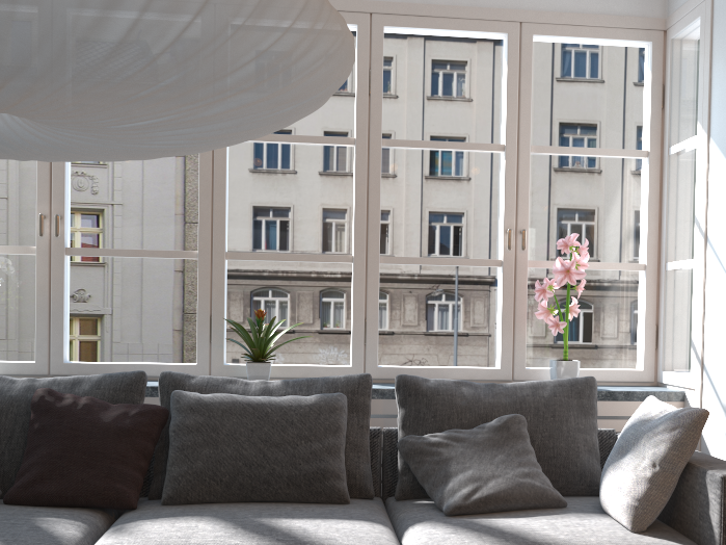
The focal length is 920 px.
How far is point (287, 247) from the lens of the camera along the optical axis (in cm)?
5969

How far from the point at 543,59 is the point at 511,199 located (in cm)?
5243

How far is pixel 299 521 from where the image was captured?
2.95 m

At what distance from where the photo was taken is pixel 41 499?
3148 mm

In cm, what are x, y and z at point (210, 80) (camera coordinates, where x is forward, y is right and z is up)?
(156, -25, 31)

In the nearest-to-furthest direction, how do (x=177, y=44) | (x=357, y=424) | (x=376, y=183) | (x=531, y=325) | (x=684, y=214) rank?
(x=177, y=44)
(x=357, y=424)
(x=376, y=183)
(x=684, y=214)
(x=531, y=325)

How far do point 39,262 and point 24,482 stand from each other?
3.97 feet

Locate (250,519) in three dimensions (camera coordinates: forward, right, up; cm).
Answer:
(297, -37, -80)

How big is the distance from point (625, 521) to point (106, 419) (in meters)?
1.85

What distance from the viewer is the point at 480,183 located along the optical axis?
57.3 meters

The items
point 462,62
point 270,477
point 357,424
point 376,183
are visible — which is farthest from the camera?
point 462,62

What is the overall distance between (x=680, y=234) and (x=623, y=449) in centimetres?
2654

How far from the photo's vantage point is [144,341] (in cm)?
5915

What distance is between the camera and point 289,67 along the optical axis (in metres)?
1.63

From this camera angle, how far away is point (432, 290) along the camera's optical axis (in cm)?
5760

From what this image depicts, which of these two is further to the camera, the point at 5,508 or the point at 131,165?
the point at 131,165

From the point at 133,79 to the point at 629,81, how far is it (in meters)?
54.6

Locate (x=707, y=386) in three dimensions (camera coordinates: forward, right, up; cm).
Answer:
(370, 143, -47)

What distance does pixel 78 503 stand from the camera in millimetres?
3149

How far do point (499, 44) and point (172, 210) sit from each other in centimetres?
2291

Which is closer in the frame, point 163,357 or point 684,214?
point 684,214

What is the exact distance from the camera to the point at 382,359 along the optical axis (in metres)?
57.9

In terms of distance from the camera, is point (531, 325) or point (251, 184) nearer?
point (531, 325)
